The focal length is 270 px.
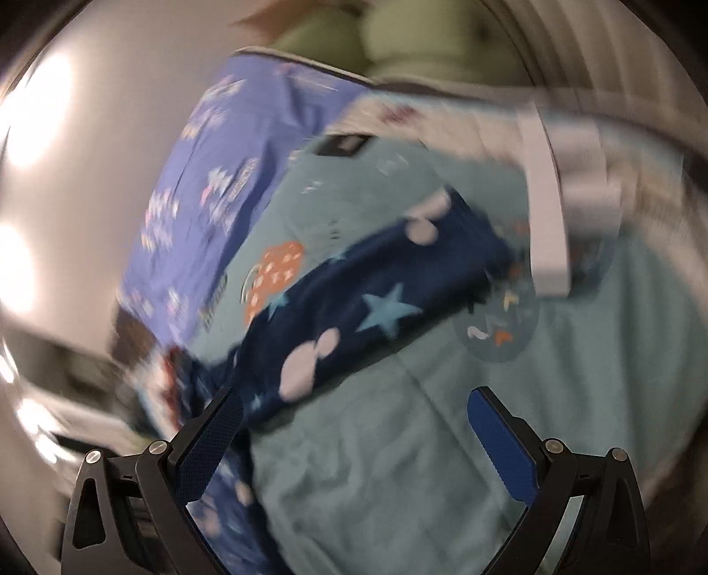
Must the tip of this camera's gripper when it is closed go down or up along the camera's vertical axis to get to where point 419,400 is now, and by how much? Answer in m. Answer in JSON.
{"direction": "down", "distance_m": 0.027}

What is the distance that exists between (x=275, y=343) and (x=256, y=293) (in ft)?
0.47

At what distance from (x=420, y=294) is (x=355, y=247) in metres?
0.10

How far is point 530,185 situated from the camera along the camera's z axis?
0.18 metres

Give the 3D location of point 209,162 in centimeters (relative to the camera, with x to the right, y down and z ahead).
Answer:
(-58.1, -59.4, 86.0)

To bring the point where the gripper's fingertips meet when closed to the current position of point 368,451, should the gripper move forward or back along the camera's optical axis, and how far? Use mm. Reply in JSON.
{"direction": "forward", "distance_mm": 60}

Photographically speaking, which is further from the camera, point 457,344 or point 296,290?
point 296,290

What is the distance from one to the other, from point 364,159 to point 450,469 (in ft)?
1.50

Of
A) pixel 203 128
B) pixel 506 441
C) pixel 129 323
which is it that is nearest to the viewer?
pixel 506 441

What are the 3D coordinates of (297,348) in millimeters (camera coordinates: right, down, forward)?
(-59, 38, 274)

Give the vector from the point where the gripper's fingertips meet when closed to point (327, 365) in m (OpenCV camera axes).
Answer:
(-0.025, 0.010, 0.105)

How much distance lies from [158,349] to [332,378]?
4.749ft

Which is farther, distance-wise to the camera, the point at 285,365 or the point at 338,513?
the point at 285,365

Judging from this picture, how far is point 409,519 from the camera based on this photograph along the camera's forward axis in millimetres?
148

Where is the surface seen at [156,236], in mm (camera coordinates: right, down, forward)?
(-963, -362, 1037)

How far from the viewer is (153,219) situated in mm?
1018

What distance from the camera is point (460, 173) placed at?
28.5 cm

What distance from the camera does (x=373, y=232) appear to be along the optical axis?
30.0 cm

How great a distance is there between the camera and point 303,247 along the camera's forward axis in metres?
0.37

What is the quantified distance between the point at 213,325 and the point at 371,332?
0.45 metres

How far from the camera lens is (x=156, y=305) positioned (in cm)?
115.1

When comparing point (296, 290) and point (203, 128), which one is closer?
point (296, 290)

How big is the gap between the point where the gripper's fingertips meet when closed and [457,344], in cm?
9.7

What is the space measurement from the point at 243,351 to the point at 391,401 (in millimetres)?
220

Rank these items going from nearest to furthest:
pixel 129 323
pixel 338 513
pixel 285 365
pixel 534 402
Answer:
pixel 534 402 → pixel 338 513 → pixel 285 365 → pixel 129 323

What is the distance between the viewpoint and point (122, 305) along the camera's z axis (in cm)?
113.9

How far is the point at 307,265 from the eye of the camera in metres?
0.34
